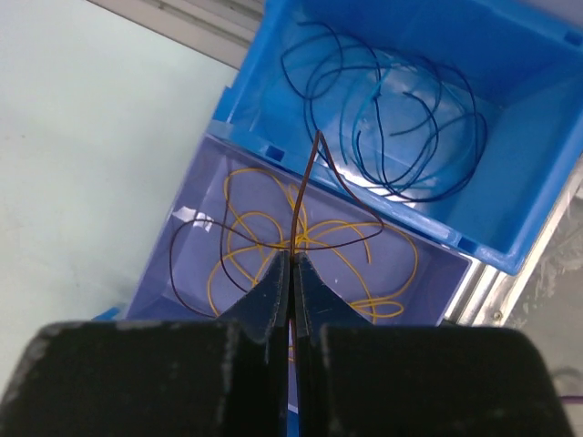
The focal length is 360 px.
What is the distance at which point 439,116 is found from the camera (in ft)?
1.06

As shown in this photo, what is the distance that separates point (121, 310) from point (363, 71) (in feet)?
1.09

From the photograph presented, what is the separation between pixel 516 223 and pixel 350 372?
0.783 feet

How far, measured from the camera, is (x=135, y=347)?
0.03 m

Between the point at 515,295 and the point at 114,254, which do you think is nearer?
the point at 515,295

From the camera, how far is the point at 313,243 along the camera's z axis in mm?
337

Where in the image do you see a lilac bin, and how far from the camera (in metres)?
(177, 250), 0.338 metres

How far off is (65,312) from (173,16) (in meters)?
0.32

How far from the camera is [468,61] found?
0.28m

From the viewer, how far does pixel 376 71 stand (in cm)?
32.4

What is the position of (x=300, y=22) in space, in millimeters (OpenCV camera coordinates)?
(4, -181, 322)

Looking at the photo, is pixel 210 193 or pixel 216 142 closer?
pixel 216 142

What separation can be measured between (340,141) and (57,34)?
293mm

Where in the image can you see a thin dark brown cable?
(309, 173)

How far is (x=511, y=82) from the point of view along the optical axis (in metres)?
0.28

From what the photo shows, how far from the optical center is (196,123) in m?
0.34

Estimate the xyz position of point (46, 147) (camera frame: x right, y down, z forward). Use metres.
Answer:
(-0.248, -0.073, 0.350)

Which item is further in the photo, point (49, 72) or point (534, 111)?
point (49, 72)

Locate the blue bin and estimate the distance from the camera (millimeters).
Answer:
[537, 182], 225 millimeters

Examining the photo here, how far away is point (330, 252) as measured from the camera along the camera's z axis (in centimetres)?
33.6
